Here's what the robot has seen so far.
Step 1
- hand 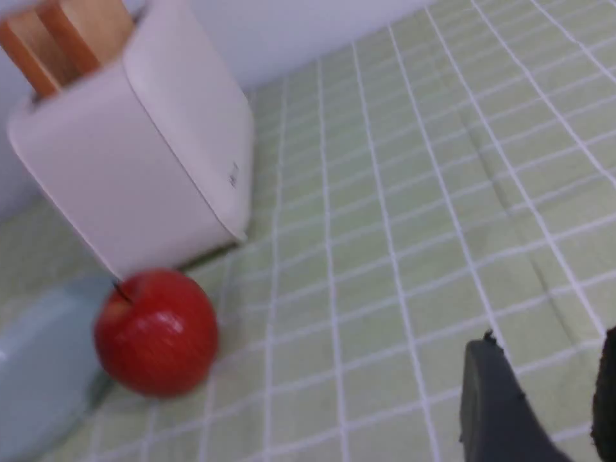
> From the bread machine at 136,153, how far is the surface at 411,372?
25.5 centimetres
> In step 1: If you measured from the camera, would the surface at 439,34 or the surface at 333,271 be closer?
the surface at 333,271
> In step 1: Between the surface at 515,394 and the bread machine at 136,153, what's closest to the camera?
the surface at 515,394
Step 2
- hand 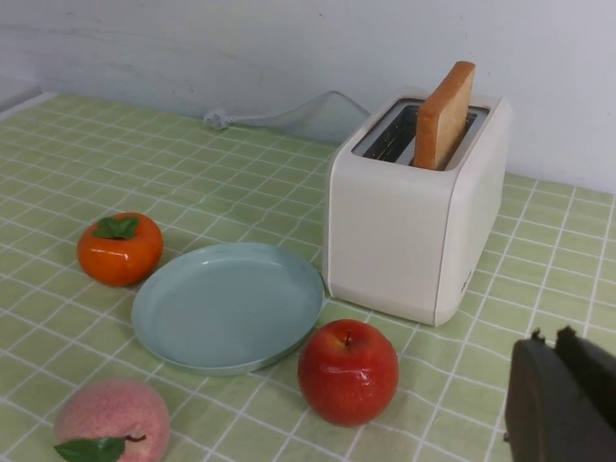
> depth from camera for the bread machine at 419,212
47.2 centimetres
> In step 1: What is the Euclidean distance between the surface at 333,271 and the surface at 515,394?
33.1 centimetres
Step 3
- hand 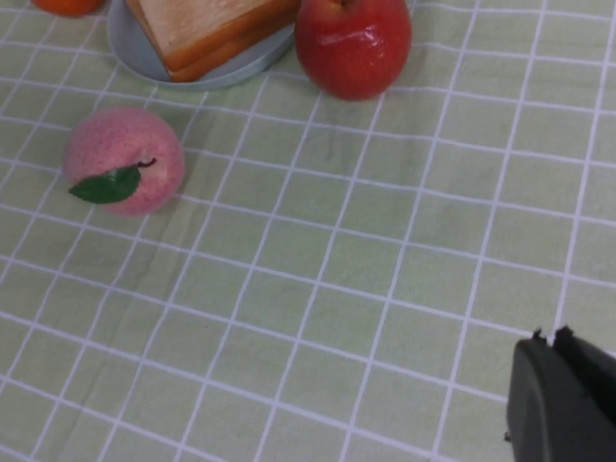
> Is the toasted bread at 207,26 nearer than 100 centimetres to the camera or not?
yes
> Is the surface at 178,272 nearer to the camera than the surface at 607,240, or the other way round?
the surface at 607,240
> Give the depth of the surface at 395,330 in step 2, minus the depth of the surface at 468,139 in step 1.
10.1 centimetres
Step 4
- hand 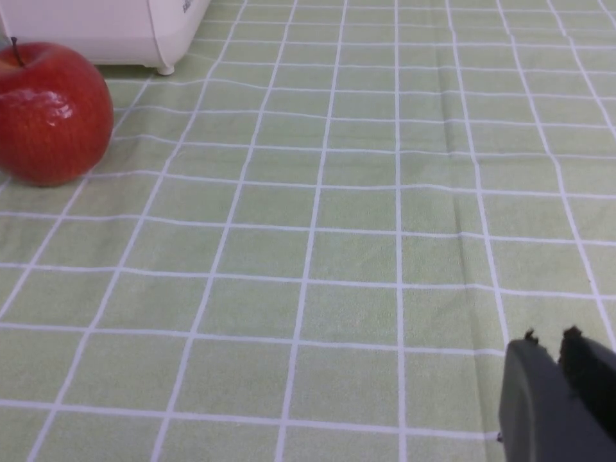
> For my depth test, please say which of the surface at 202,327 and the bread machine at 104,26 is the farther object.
the bread machine at 104,26
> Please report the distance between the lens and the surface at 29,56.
33.2 centimetres
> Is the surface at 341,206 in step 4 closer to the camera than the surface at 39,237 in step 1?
yes
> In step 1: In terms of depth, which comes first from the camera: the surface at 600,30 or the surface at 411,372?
the surface at 411,372
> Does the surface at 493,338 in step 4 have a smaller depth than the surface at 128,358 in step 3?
yes
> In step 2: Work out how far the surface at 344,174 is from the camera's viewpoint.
49.1 centimetres
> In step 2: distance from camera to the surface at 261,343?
54.6 centimetres
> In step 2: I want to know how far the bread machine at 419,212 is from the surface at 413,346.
13.9 centimetres
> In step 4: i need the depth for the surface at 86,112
33.1 centimetres
